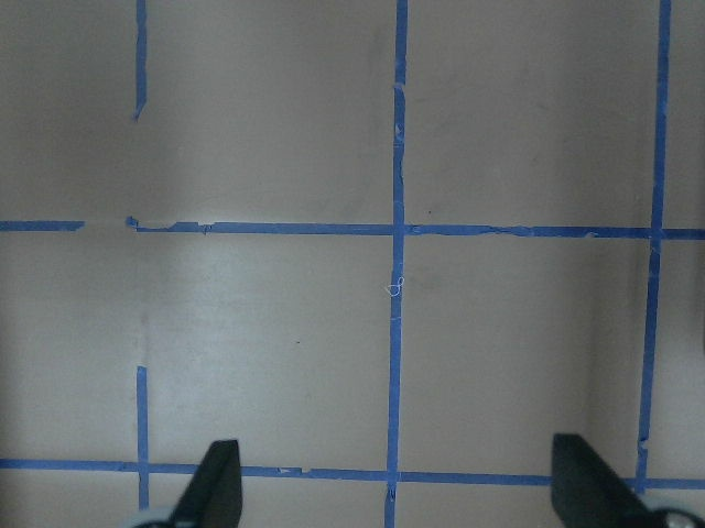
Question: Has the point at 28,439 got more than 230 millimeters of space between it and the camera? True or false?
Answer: true

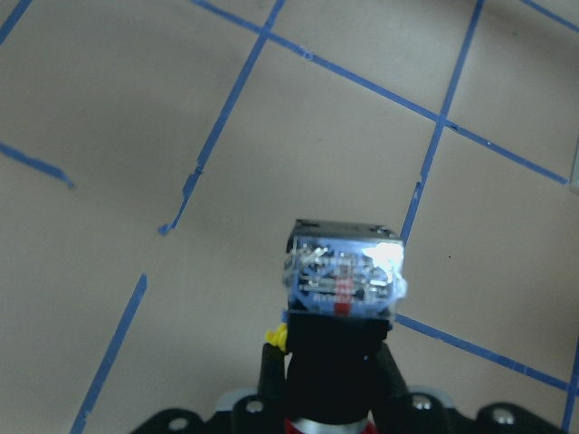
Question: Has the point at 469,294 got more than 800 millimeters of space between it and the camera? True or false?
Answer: false

